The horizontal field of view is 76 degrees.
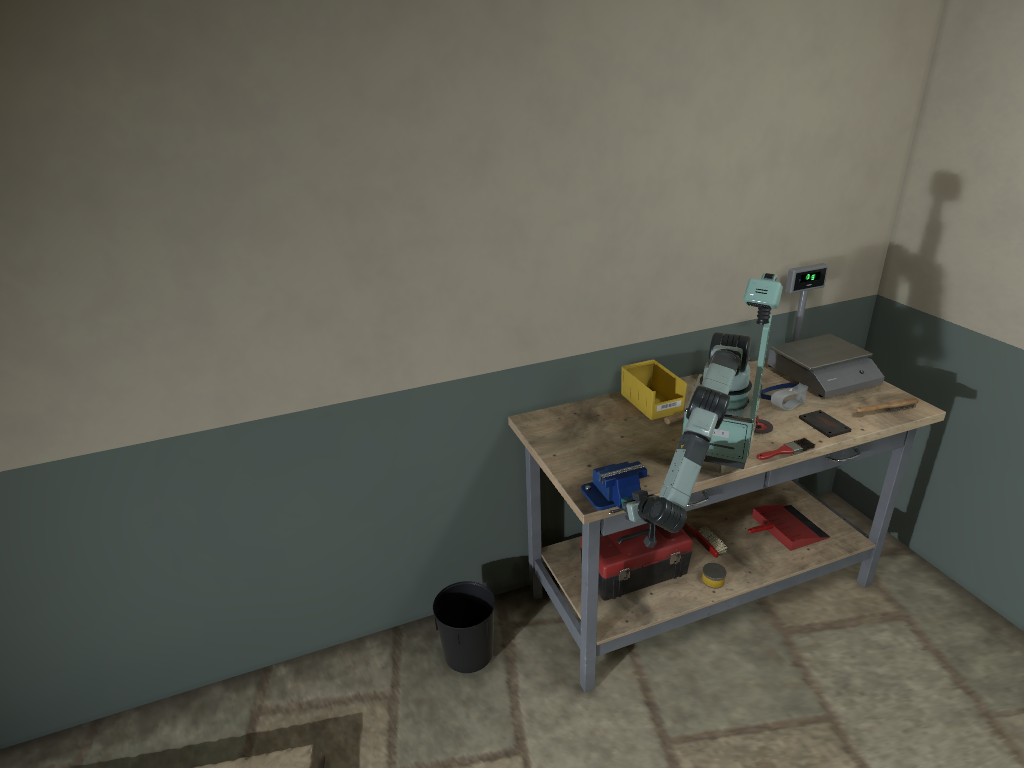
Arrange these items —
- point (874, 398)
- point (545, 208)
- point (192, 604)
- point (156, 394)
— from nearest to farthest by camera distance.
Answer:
point (156, 394) < point (545, 208) < point (192, 604) < point (874, 398)

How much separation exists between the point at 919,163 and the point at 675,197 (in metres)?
1.12

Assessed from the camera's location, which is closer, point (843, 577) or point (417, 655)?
point (417, 655)

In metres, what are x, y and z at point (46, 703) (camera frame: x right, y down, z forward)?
(-1.659, 1.139, 2.354)

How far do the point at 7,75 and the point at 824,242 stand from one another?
109.30 inches

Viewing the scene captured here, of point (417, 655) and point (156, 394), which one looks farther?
point (417, 655)

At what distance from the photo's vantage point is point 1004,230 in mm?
2425

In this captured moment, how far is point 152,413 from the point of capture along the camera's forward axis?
2.06m

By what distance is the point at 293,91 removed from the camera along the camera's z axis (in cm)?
182.3

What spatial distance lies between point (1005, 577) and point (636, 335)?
1.81 m

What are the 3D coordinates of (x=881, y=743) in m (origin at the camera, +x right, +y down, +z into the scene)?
(1.268, 1.234, 2.267)

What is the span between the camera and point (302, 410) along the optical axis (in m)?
2.23

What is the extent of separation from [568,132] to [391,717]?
7.069 feet

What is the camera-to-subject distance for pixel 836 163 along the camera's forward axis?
2.60 m

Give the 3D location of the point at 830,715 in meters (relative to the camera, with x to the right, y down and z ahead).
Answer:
(1.142, 1.189, 2.369)

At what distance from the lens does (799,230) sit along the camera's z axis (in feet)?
8.78

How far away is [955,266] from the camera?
2626 millimetres

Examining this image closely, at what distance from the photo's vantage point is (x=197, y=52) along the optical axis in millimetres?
1708

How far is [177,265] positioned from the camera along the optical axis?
6.246 ft

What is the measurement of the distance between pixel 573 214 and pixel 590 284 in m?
0.27

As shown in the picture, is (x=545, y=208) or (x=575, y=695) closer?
(x=545, y=208)

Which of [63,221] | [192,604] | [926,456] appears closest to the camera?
[63,221]

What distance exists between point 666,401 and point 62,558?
2123 mm
